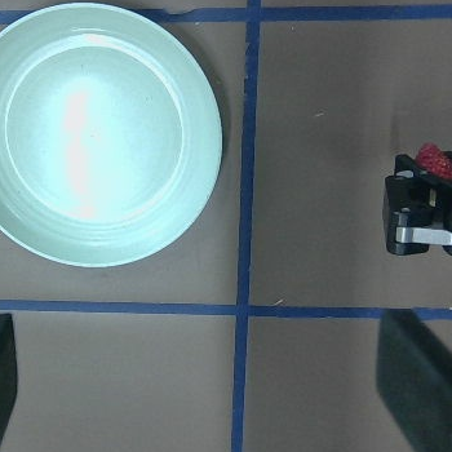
What is the depth gap between the gripper fingertips and the red strawberry seen at (x=430, y=158), along the approach direction only, in m? Leave out the unit.
0.255
Work out how far the gripper fingertips are from the plate seen at (x=88, y=132). Report lengths in m. Leave out the unit.
0.316
State the lateral offset of the red strawberry seen at (x=430, y=158) with respect to the gripper tips. Report lengths in m. Leave out the unit. Count right as positive.
0.169
